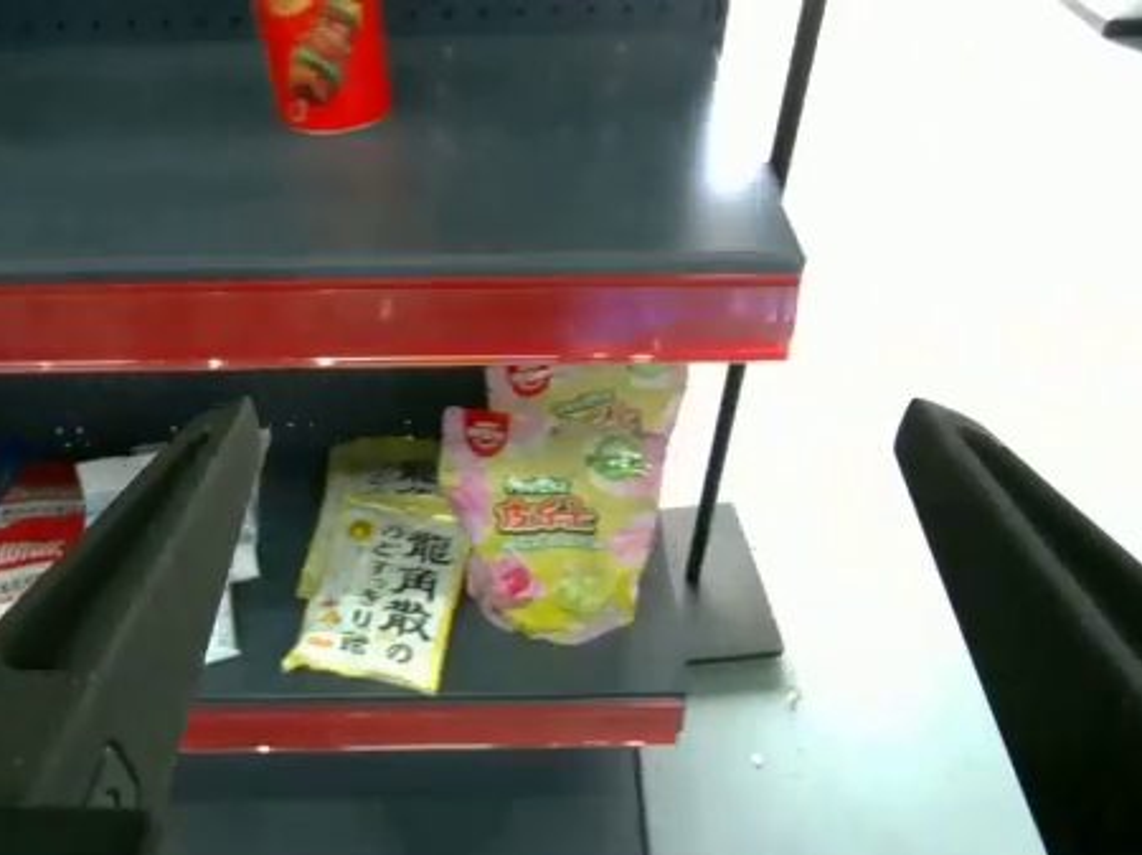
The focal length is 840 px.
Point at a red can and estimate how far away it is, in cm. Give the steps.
Position in the image: (341, 110)
Edge pixels: (269, 69), (385, 58)
Apparent span = √((385 - 269)² + (69 - 58)²) = 117 px
Real span ≈ 6.5 cm
Distance from the camera = focal length · real span / apparent span = 840 · 6.5 / 117 = 46.7 cm
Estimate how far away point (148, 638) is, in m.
0.09
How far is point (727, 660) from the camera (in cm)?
126.8
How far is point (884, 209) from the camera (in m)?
2.07
